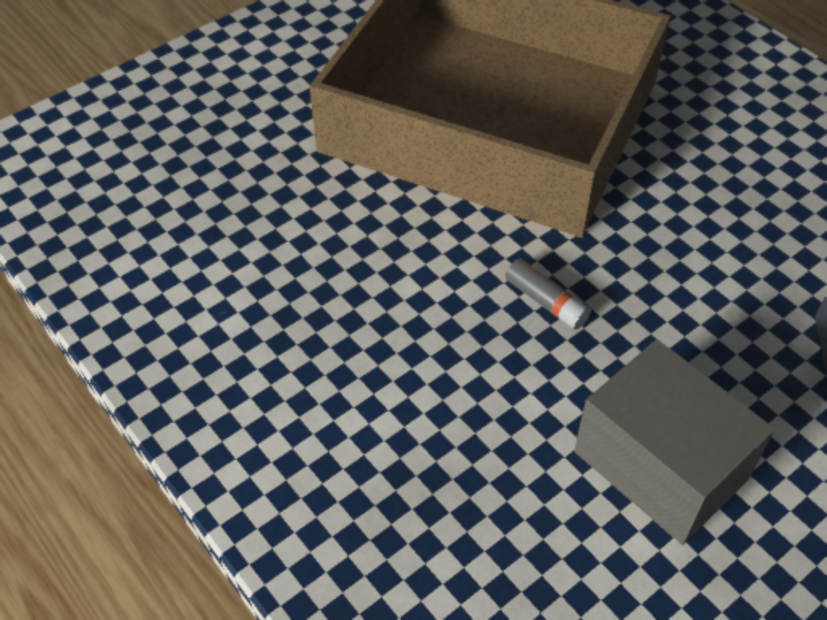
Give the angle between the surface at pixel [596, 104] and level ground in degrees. 0
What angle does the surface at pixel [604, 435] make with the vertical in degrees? 0
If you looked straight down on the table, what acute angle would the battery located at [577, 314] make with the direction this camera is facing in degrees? 45
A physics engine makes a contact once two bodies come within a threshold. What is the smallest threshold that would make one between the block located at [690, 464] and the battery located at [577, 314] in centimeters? 4.9
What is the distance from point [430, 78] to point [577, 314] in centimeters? 21.6
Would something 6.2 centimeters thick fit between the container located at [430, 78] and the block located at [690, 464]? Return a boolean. true
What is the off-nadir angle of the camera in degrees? 37
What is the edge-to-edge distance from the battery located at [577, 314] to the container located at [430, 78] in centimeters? 3.8
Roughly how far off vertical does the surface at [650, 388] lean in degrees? 90
